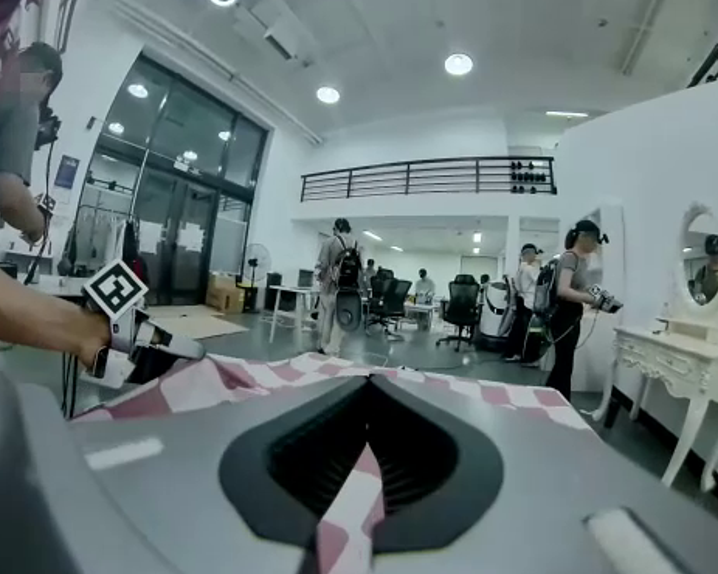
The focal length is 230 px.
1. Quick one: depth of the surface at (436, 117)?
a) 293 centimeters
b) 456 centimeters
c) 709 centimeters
b) 456 centimeters
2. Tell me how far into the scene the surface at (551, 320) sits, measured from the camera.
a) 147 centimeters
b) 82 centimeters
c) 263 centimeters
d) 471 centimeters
a) 147 centimeters
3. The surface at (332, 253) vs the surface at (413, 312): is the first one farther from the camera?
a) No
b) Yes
a) No
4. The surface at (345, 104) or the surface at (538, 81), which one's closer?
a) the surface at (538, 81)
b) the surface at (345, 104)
a) the surface at (538, 81)
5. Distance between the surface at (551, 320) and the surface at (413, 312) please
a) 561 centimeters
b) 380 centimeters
b) 380 centimeters
